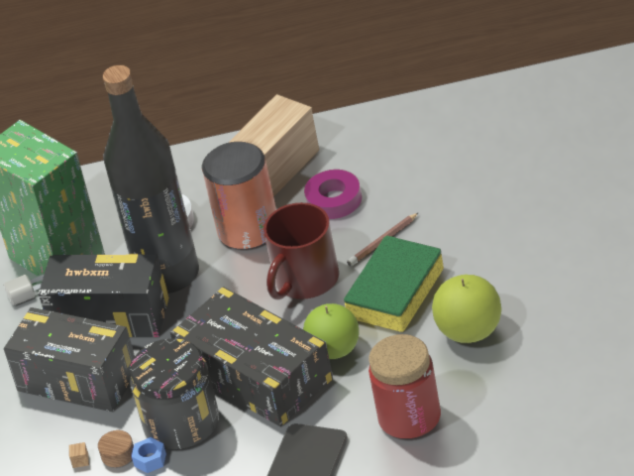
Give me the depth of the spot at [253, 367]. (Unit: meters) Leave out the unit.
2.89
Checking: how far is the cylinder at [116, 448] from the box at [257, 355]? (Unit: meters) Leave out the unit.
0.18
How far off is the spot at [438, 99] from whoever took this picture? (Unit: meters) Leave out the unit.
3.26
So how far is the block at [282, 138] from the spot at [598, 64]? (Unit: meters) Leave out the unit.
0.41
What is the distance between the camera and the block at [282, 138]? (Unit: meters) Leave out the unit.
3.15
